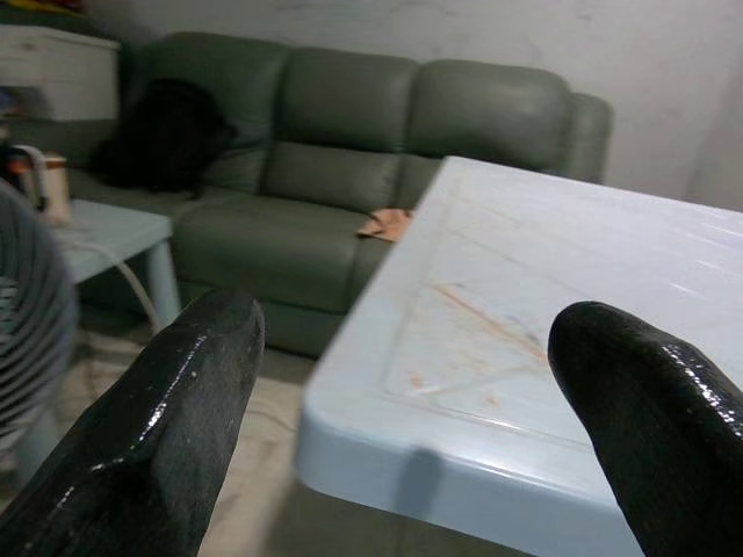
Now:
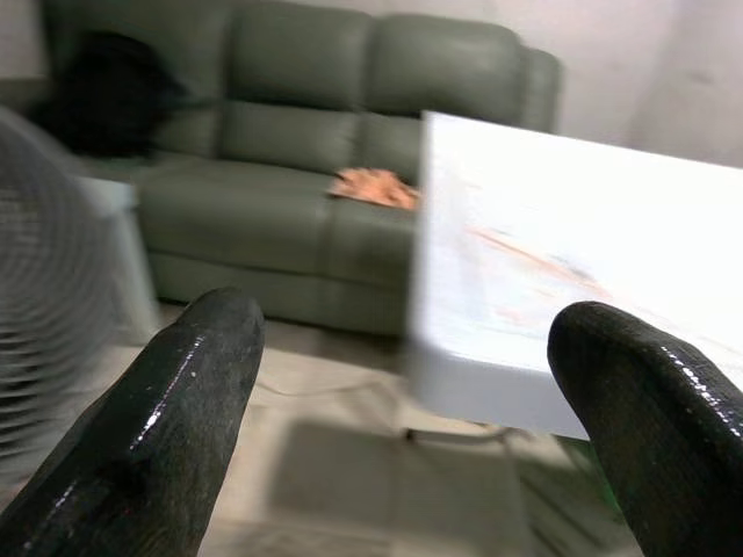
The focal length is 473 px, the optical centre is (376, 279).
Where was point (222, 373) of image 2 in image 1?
on the gripper
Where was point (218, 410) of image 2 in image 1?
on the gripper
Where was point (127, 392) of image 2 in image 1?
on the gripper
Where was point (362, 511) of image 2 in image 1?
out of view
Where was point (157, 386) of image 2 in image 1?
on the gripper
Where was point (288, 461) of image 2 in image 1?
[290, 503]
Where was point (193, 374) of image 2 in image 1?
on the gripper
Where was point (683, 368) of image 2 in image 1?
on the gripper
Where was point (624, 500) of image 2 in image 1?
on the gripper
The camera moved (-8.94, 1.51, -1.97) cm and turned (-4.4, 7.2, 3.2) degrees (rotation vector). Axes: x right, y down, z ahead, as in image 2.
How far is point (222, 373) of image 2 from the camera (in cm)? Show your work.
In image 1: it moves with the camera, so can't triangulate
Estimated depth ≈ 7.6 cm
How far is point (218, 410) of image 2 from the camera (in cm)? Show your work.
In image 1: it moves with the camera, so can't triangulate
Estimated depth ≈ 7.5 cm
